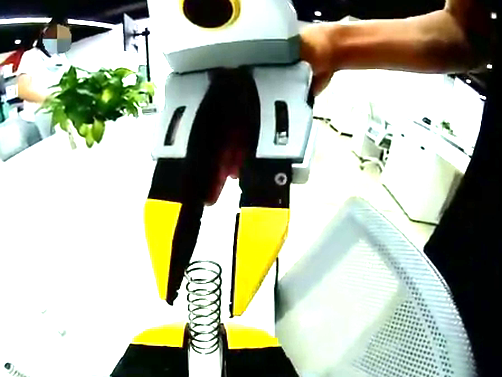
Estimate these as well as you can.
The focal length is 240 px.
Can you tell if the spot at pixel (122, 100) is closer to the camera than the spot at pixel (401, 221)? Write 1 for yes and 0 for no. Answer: 1
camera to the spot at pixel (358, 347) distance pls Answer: 187mm
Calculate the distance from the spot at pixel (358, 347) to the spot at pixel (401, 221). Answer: 2289mm
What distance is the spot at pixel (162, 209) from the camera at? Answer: 100mm
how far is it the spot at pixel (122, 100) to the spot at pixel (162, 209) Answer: 680mm
